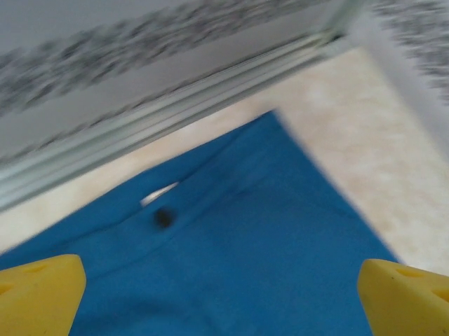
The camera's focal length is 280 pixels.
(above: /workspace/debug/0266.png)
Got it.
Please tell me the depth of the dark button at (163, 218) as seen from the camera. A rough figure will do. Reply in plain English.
The distance from the camera to the dark button at (163, 218) is 11 inches.
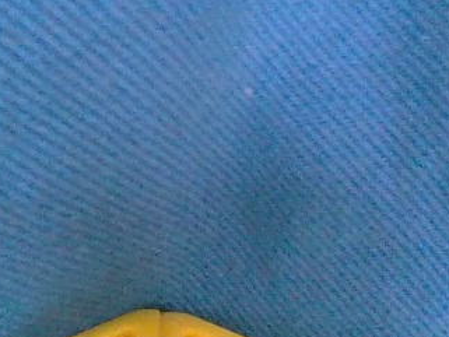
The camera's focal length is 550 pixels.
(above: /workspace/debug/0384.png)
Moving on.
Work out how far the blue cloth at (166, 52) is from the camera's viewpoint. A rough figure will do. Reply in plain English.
Measured from the camera, the blue cloth at (166, 52) is 3 inches away.
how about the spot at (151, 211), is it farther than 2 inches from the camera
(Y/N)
Y
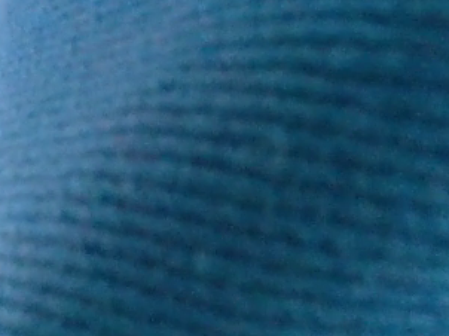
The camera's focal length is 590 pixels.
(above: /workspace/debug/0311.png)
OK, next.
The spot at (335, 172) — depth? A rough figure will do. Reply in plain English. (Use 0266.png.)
Along the camera's viewing axis, the spot at (335, 172) is 14 inches out.
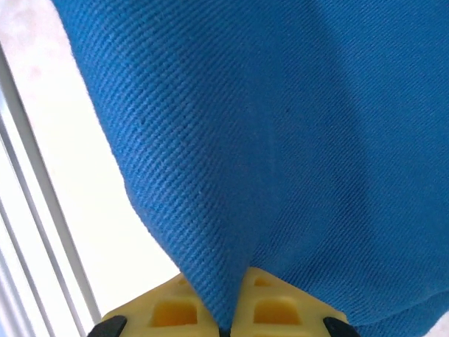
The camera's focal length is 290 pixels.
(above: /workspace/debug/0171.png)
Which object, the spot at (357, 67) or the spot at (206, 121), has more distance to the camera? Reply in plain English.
In terms of distance to the camera, between the spot at (357, 67) and the spot at (206, 121) the larger belongs to the spot at (357, 67).
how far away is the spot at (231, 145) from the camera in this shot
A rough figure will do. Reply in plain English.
The depth of the spot at (231, 145) is 3 inches.
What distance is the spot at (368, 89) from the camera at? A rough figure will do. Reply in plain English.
The spot at (368, 89) is at a depth of 5 inches.
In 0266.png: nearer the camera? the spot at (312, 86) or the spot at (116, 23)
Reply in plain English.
Of the spot at (116, 23) and the spot at (312, 86), the one nearer the lens is the spot at (116, 23).
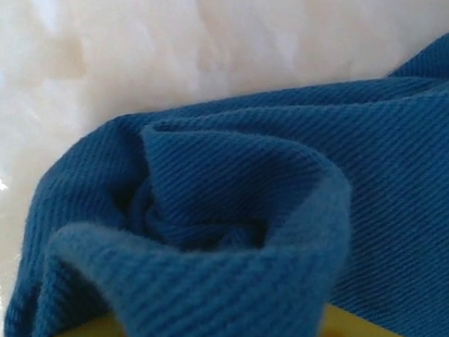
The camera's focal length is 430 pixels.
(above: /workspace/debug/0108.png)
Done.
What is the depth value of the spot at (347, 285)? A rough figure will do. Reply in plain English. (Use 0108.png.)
The spot at (347, 285) is at a depth of 4 inches.
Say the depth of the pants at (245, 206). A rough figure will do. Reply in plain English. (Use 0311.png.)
The z-distance from the camera to the pants at (245, 206) is 2 inches.
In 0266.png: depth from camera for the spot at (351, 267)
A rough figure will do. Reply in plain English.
The image puts the spot at (351, 267) at a depth of 13 inches.
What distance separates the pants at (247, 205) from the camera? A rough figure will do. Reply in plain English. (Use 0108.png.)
The pants at (247, 205) sit 4 inches from the camera.
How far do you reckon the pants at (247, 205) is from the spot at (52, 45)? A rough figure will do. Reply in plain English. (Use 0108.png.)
The pants at (247, 205) and the spot at (52, 45) sit about 3 inches from each other.
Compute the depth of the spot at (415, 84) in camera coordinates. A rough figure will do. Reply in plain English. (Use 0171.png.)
From where the picture was taken, the spot at (415, 84) is about 5 inches away.
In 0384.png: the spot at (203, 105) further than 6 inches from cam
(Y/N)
N
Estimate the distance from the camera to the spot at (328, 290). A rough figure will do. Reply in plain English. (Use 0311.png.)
The z-distance from the camera to the spot at (328, 290) is 2 inches.
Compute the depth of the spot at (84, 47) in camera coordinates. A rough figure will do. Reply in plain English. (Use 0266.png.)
Seen from the camera, the spot at (84, 47) lies at a depth of 9 inches.
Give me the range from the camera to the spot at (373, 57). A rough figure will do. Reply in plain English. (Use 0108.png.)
The distance from the camera to the spot at (373, 57) is 5 inches.
